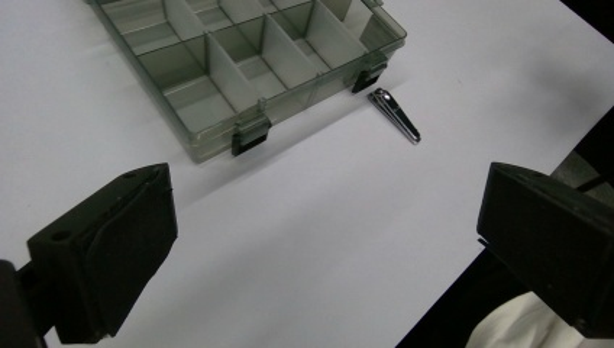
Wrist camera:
**Depth check: which is nearer the camera, the point at <226, 77> or the point at <440, 102>?**
the point at <226, 77>

**Depth check: which is nearer the camera, the point at <81, 287> or the point at <286, 110>?**
the point at <81, 287>

**Depth check: which is nearer the camera, the point at <545, 112> or the point at <135, 93>?**
the point at <135, 93>

**Estimate the distance from the camera to the point at <223, 84>. Give it in meters. No need to be exact.**
0.23 m

